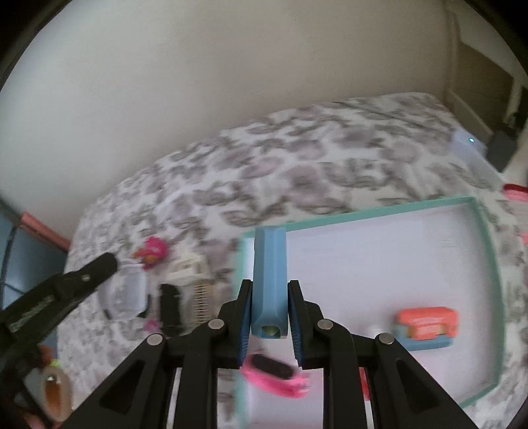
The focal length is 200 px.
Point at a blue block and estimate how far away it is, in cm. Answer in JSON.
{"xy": [270, 276], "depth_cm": 10.9}
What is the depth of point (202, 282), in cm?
24.2
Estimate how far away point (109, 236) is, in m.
0.41
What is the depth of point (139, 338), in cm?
25.3
